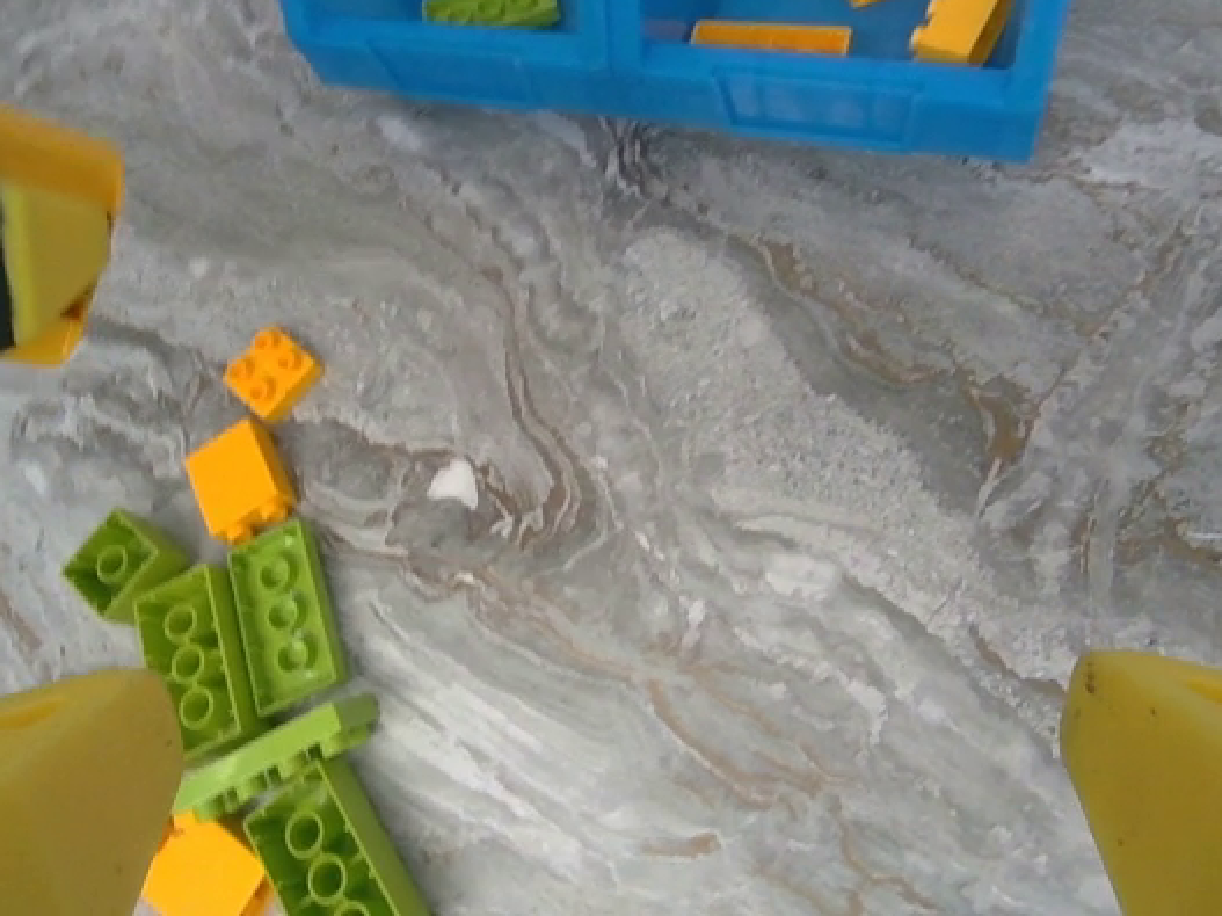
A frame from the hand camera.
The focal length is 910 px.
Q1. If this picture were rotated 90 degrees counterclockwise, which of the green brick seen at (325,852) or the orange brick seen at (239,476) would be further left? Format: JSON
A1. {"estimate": "the orange brick"}

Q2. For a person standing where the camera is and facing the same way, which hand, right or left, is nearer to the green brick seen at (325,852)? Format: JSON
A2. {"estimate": "left"}

